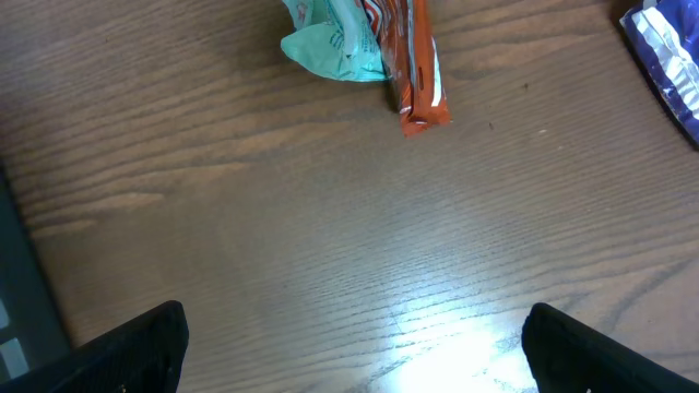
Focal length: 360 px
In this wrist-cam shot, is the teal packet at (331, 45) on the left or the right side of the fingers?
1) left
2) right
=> 1
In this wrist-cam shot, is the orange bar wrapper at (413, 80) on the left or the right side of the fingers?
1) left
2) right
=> 2
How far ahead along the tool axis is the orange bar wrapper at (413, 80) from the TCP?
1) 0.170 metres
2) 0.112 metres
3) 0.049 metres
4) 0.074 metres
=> 1
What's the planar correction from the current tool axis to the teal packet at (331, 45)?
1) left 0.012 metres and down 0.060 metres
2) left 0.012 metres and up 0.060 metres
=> 2
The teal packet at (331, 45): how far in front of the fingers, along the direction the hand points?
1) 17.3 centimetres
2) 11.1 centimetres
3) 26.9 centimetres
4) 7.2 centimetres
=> 1
